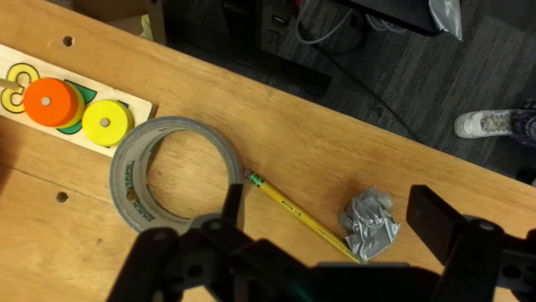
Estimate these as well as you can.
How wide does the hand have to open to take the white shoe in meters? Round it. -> 0.09 metres
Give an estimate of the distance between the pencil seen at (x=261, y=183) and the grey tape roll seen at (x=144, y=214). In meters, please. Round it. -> 0.09 metres
